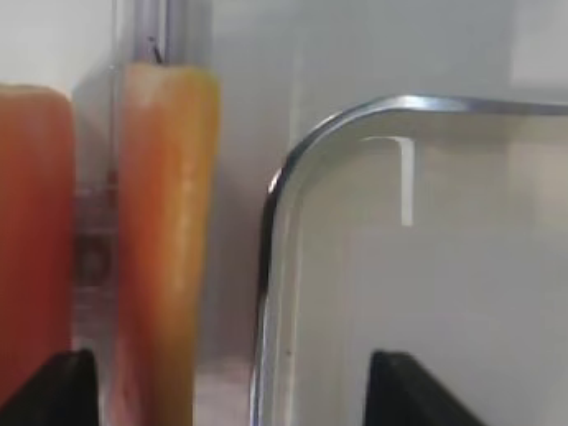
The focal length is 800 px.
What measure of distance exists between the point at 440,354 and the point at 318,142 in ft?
0.215

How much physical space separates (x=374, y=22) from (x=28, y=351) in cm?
10.9

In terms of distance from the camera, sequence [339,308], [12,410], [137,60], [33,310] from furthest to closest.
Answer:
[339,308] → [137,60] → [33,310] → [12,410]

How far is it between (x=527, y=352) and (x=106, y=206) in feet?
0.371

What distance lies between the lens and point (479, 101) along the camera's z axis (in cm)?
18.0

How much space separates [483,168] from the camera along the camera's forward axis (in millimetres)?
203

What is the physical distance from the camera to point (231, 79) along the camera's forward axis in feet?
0.628

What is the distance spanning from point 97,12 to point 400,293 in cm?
10.2

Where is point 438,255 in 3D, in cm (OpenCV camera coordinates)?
(3.9, 1.1, 20.6)

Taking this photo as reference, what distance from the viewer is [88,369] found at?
11.0 centimetres

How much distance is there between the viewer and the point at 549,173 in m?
0.204

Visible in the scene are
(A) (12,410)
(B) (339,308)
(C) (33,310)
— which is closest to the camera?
(A) (12,410)

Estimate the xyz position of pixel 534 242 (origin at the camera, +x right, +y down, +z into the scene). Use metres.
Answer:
(0.062, 0.007, 0.207)

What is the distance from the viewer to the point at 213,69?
19.1 centimetres

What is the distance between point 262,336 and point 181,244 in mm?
107

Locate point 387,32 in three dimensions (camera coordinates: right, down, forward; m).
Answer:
(0.024, -0.043, 0.191)

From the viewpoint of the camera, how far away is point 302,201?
0.199 m

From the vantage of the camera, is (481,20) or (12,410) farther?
(481,20)

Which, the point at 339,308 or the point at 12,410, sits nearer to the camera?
the point at 12,410

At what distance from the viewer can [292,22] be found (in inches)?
7.46

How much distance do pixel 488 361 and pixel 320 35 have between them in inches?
3.68

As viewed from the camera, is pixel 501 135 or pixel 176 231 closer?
pixel 176 231

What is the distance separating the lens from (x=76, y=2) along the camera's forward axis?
185mm
